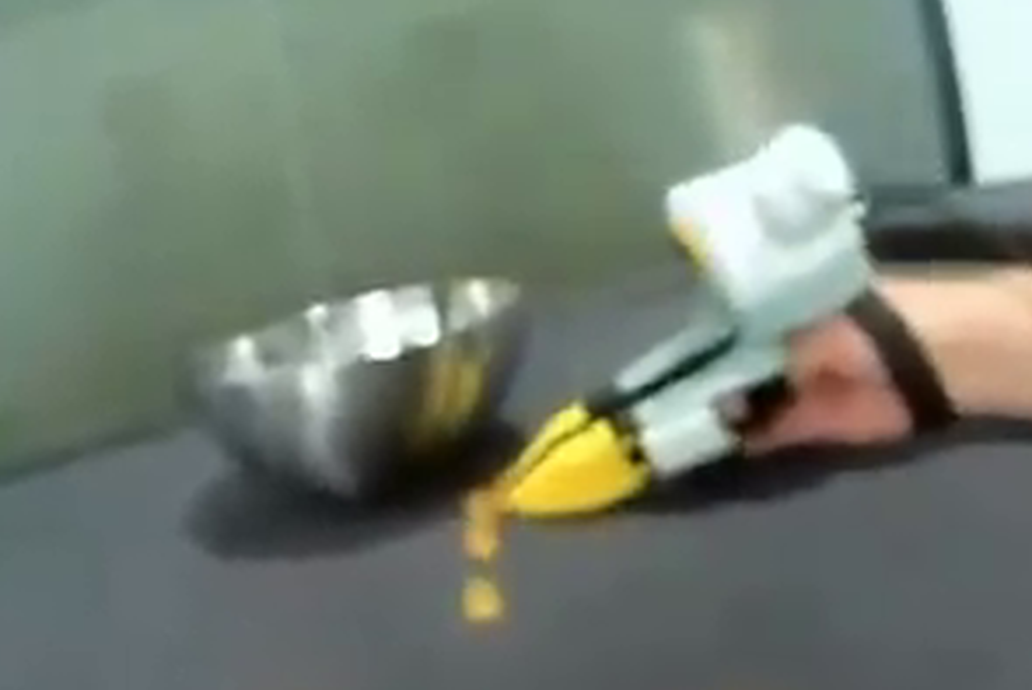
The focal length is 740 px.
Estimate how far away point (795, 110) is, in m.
1.07
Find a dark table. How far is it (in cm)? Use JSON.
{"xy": [834, 639], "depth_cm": 20.6}
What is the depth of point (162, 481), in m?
0.49
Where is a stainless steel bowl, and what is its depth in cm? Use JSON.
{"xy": [362, 376], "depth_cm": 31.6}
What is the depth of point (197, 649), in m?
0.27
